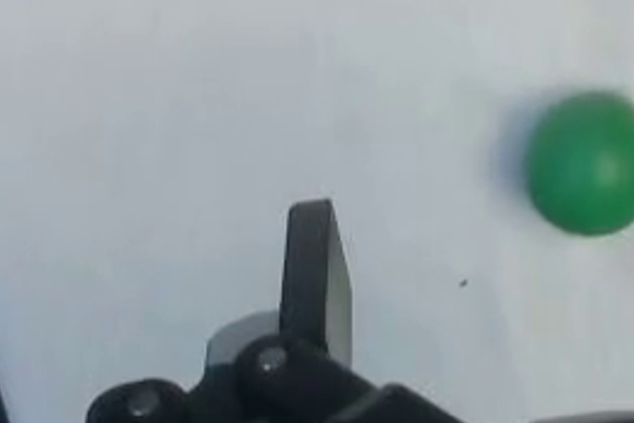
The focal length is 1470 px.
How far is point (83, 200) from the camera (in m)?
0.508
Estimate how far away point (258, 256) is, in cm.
51.1
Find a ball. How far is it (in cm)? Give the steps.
Location: (591, 164)
Edges: (593, 91), (593, 237)
Size in pixels = 237 - 91 = 146 px
Real size ≈ 4.3 cm
Depth = focal length * real size / size in pixels = 1470 * 4.3 / 146 = 43.3 cm
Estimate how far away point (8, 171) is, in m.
0.507
